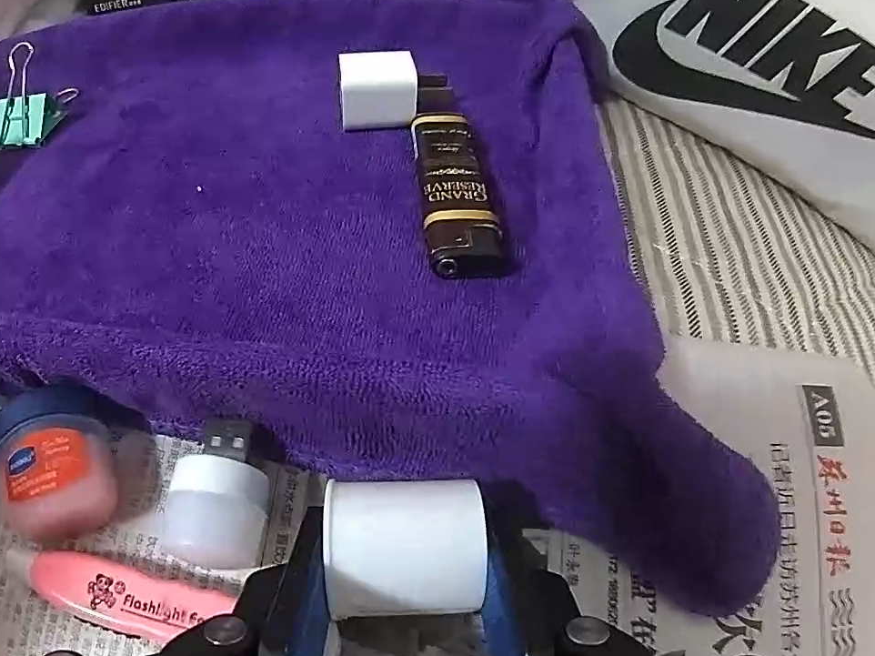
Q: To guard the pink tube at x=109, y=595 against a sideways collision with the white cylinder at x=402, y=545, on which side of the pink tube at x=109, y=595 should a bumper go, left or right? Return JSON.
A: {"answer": "right"}
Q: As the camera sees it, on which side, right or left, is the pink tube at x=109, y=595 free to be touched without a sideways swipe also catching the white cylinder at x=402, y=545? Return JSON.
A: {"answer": "left"}
